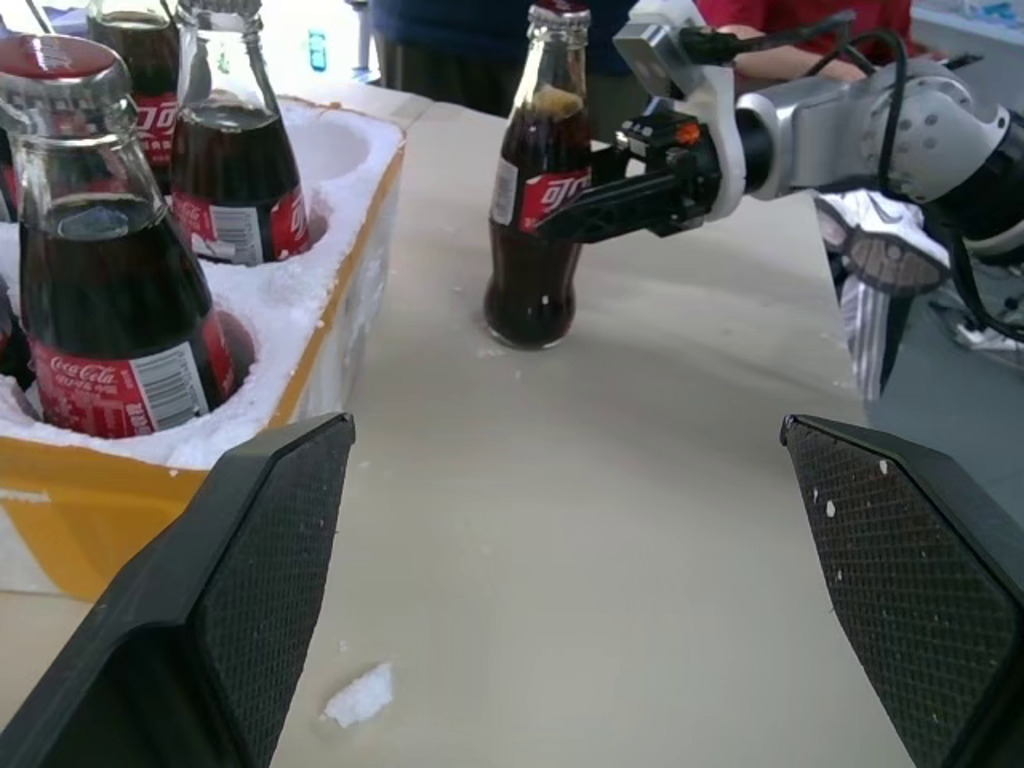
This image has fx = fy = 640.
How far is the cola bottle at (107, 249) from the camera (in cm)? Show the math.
True size ≈ 10.4 cm
Edges: (60, 35), (147, 432)
Apparent size = sqrt((147 - 60)^2 + (432 - 35)^2) = 406 px
Distance = focal length * true size / apparent size = 640 * 10.4 / 406 = 16.4 cm
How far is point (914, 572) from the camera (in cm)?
7.1
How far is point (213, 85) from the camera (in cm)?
22.5
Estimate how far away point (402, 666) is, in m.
0.23
